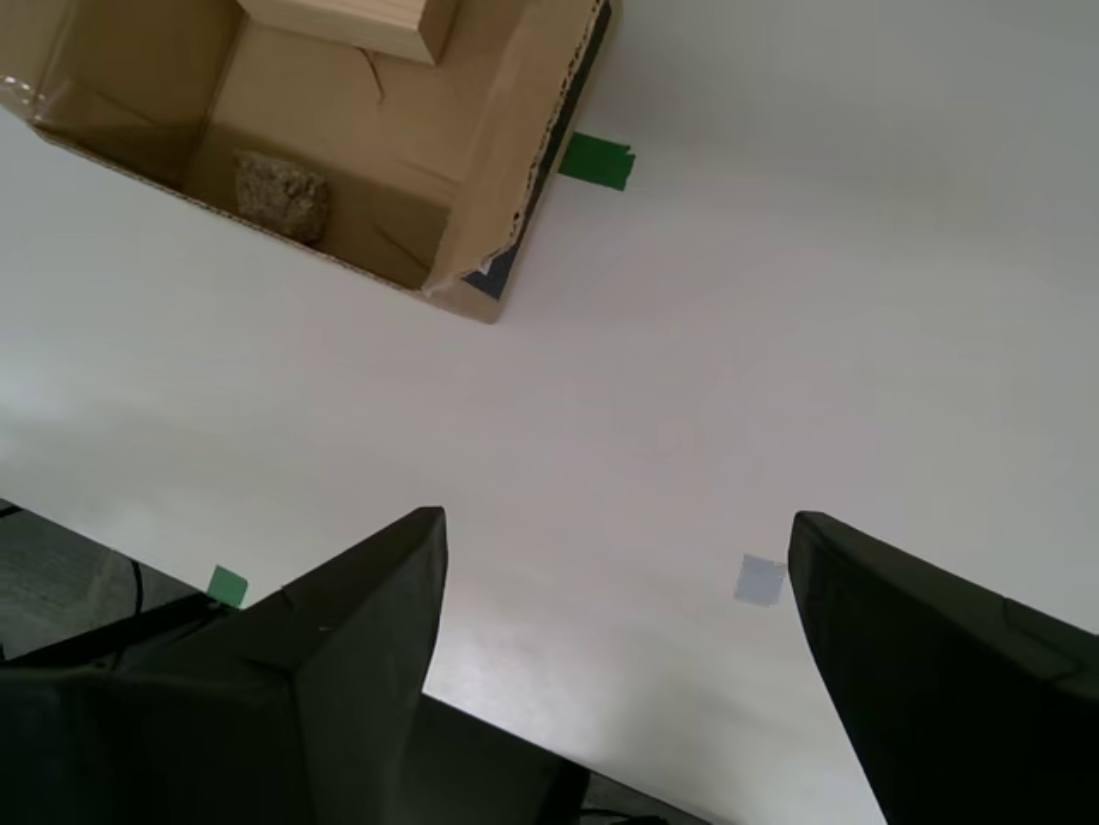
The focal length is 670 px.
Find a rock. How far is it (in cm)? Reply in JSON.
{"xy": [280, 196], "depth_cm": 39.4}
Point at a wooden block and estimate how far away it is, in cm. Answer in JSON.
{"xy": [409, 30], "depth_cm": 36.4}
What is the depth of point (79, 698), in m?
0.036
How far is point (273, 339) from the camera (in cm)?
42.2
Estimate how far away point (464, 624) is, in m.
0.397
